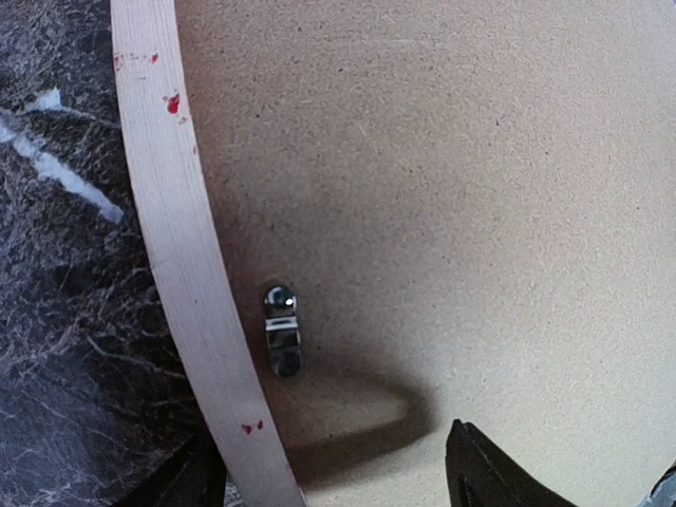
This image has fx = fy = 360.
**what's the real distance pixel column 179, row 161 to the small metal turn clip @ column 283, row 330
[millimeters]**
I'd say 51 mm.

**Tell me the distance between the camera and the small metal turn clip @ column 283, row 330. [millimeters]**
95 mm.

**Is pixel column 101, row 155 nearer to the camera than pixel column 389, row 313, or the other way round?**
It looks like pixel column 101, row 155 is nearer.

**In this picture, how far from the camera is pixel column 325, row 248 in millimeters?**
Estimated at 96 mm.

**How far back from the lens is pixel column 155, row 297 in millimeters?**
Around 88 mm.

